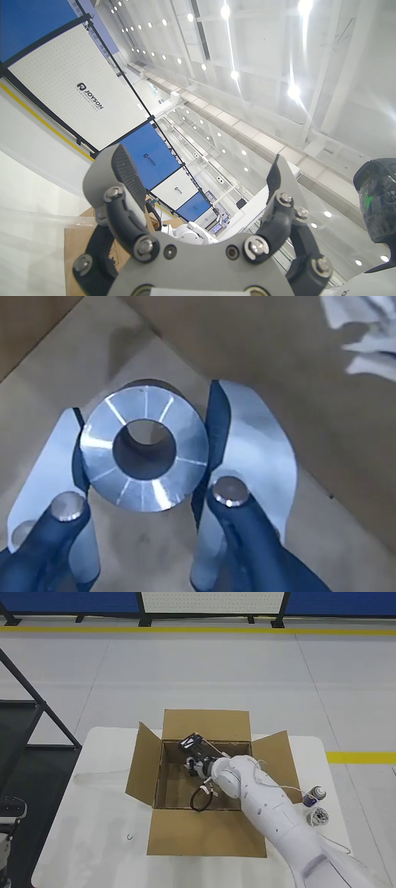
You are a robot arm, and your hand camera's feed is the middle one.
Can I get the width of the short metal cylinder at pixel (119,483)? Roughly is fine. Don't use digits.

four centimetres

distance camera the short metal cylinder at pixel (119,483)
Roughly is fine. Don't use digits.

eleven centimetres

